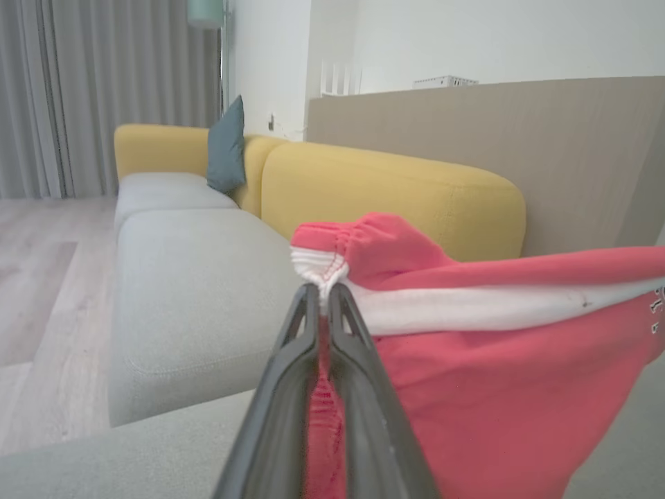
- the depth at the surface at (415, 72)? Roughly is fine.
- 60in
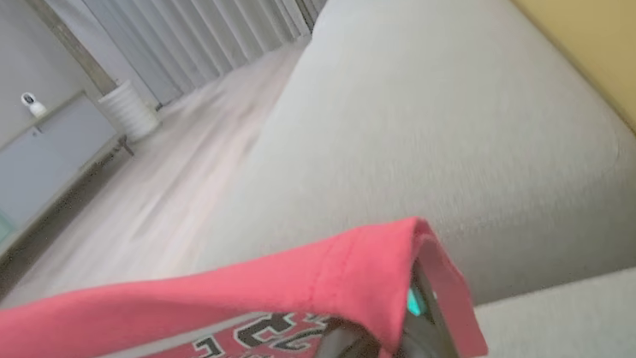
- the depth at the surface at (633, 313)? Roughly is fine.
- 8in
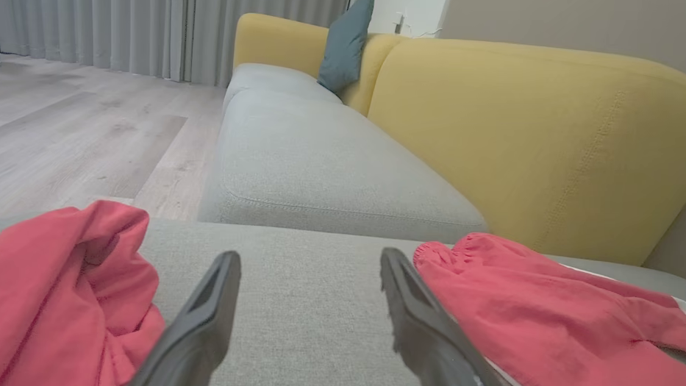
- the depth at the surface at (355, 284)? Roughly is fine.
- 14in
